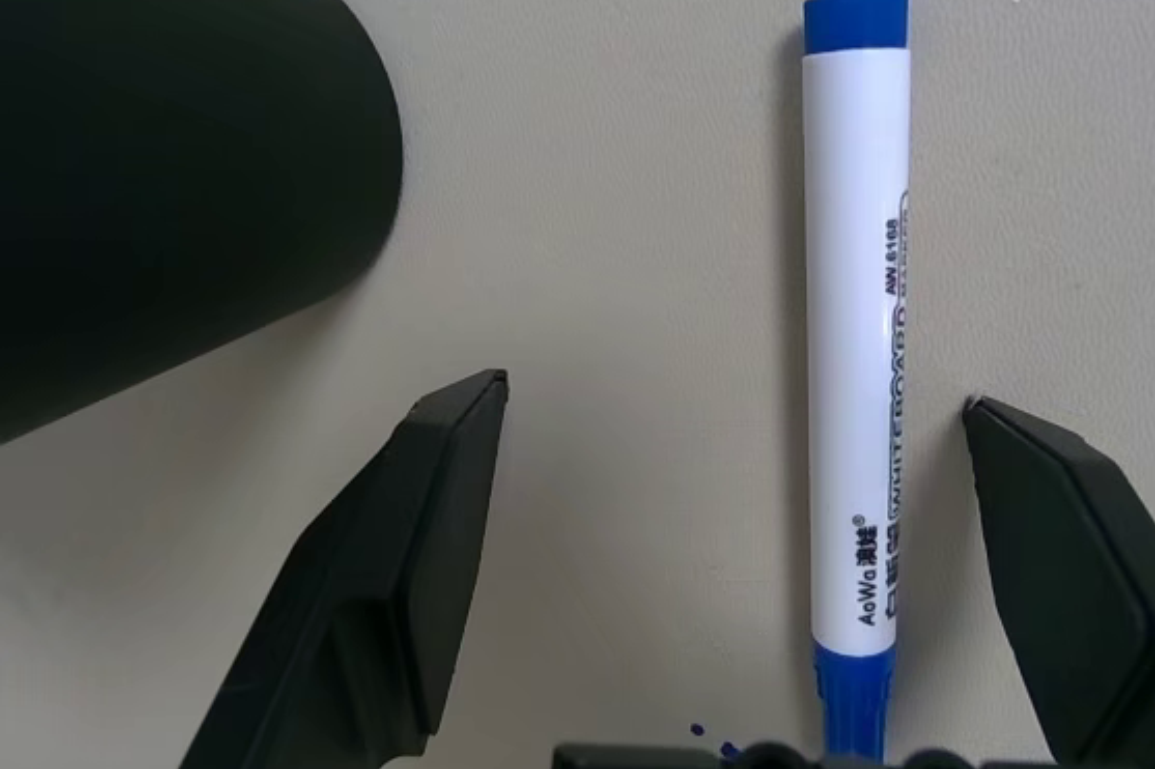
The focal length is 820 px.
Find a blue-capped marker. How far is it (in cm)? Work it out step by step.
Pixel: (855, 345)
Opposite edges: (807, 375), (903, 375)
Size in pixels = 903 − 807 = 96 px
Real size ≈ 1.4 cm
Depth = focal length × real size ÷ size in pixels = 820 × 1.4 ÷ 96 = 12.0 cm
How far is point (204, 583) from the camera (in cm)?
17.2
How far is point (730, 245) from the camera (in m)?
0.128
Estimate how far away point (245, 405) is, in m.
0.157
